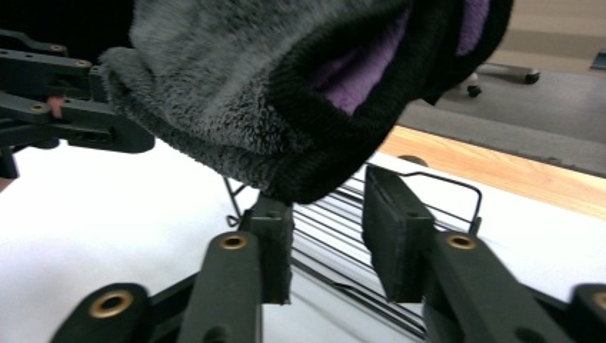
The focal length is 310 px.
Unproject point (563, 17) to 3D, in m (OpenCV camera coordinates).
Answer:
(0.858, -0.503, 1.014)

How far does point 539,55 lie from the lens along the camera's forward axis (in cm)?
110.7

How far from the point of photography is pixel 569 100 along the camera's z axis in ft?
4.922

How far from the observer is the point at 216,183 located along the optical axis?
1.332 feet

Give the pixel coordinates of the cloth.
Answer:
(236,92)

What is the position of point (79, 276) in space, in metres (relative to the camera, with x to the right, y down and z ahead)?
(-0.232, 0.110, 0.320)

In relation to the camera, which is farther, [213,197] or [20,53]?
[213,197]

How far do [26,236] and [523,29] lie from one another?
56.97 inches

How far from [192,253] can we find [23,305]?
0.164m

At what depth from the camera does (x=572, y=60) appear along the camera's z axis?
106.2 centimetres

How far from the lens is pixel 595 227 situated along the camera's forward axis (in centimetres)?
30.5

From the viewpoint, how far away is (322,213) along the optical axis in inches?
13.78

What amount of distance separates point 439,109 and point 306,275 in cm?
149.5

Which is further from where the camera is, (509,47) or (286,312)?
(509,47)

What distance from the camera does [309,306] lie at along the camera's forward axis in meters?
0.274

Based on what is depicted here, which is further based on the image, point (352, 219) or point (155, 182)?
point (155, 182)

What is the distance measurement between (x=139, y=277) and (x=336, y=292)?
0.651 ft

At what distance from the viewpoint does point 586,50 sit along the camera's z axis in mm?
1027
